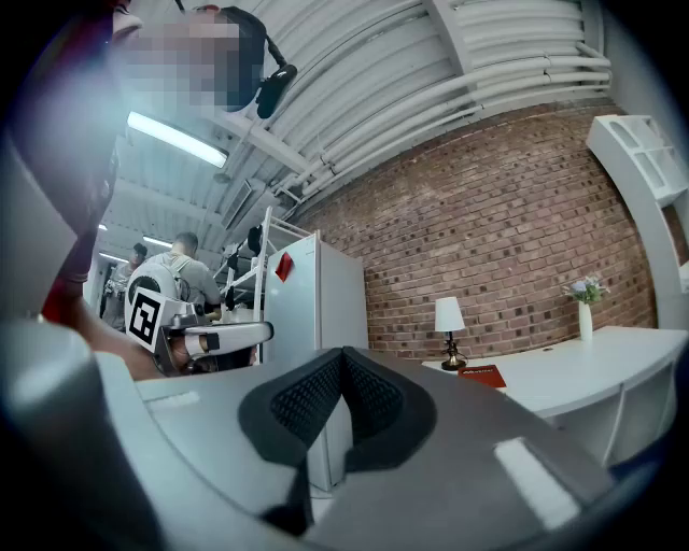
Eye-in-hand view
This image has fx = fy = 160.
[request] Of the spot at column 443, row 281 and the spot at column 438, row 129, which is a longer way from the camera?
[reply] the spot at column 438, row 129
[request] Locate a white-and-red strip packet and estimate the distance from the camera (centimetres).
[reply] not in view
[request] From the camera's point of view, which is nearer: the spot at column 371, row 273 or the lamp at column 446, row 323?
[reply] the lamp at column 446, row 323
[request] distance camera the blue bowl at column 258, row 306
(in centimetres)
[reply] can't see any blue bowl
